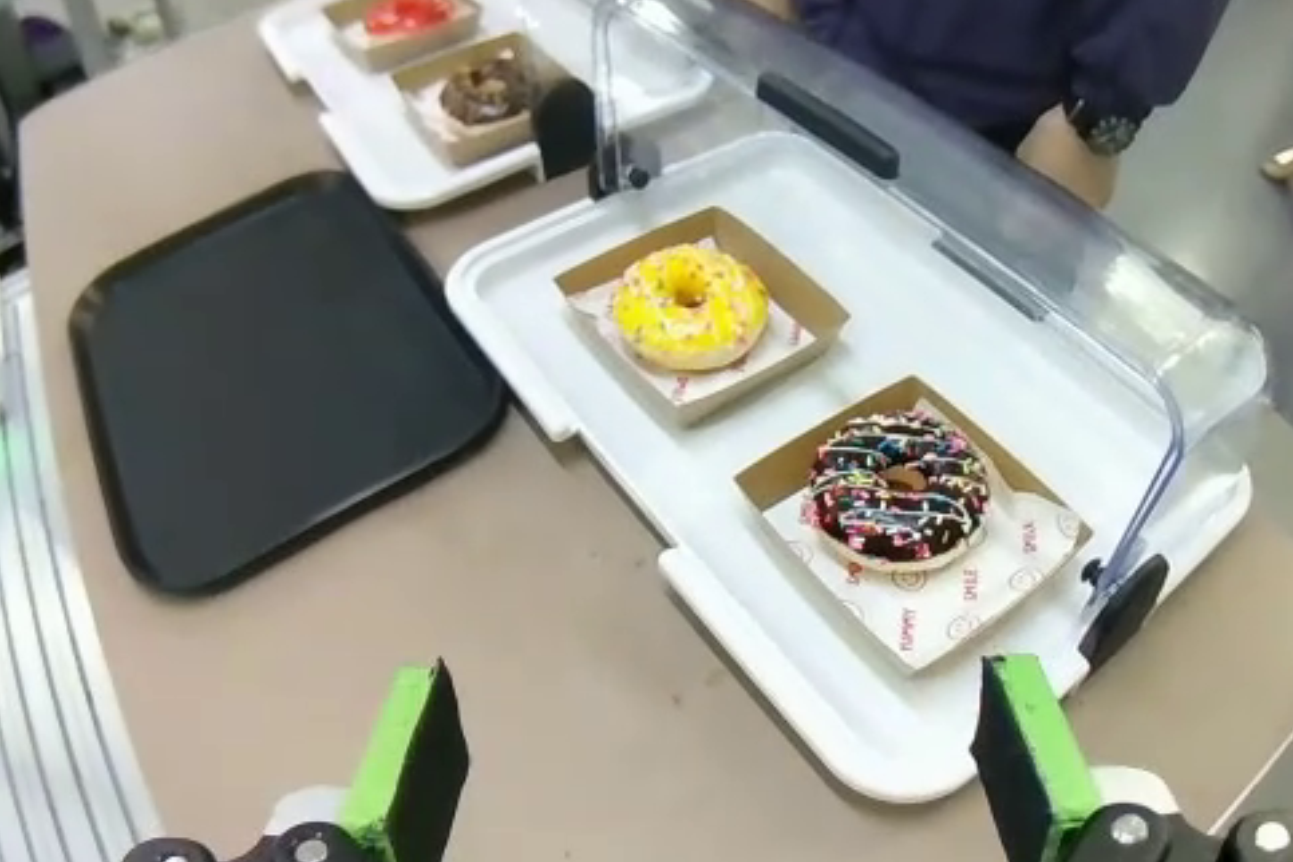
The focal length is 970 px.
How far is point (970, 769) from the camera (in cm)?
39.7
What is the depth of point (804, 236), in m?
0.683
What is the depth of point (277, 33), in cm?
87.5
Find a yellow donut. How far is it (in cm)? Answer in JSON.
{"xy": [686, 309], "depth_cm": 60.0}
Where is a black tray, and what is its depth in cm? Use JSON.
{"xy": [282, 376], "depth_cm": 57.4}
